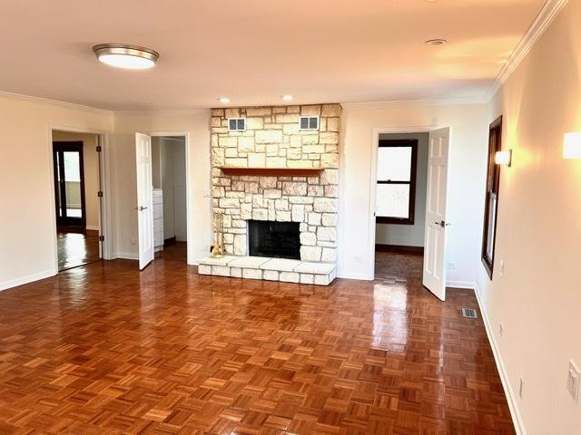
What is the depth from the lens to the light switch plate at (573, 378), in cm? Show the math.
Opposite edges: (574, 362), (574, 401)
Real size parallel to the image plane ≈ 14.0 cm
Apparent size = 401 − 362 = 39 px
Focal length ≈ 430 px
Depth = focal length × real size ÷ apparent size = 430 × 14.0 ÷ 39 = 154.4 cm
